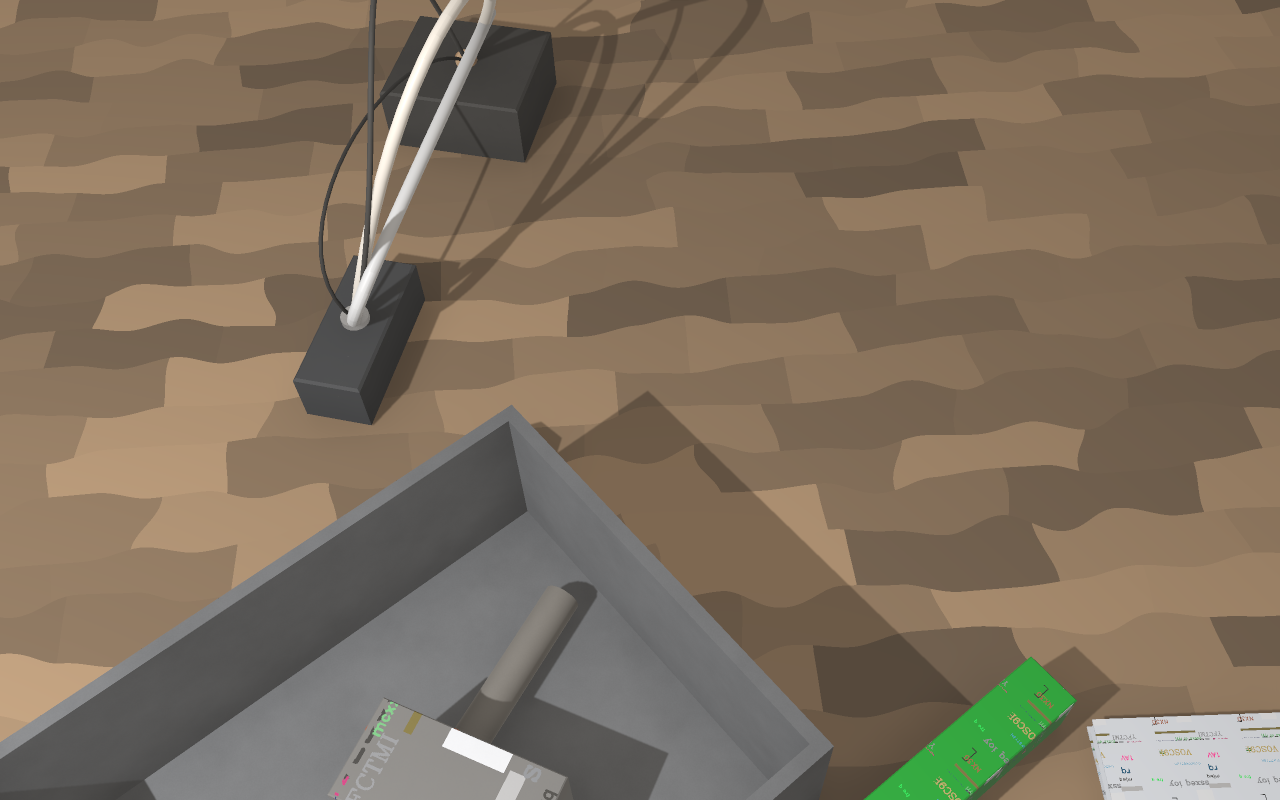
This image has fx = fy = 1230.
Q1. Can you tell me whether the surface at (1223,268) or the surface at (113,632) is closer to the camera?
A1. surface at (113,632)

Q2. Can you tell me whether the surface at (416,146) or the surface at (119,561) is closer to the camera?
A2. surface at (119,561)

Q3. Can you tell me whether the surface at (884,222) or the surface at (602,485) is closer to the camera?
A3. surface at (602,485)

Q4. Tell me the distance between the surface at (597,541) and the surface at (1223,268). In centimeters, please.
A4. 59.0

Q5. How far into the scene is the surface at (597,541), counting from the camera (centimeters)?
A5. 79.2

Q6. Between the surface at (602,485) and the surface at (416,146), what's the distance (centimeters)?
A6. 40.3

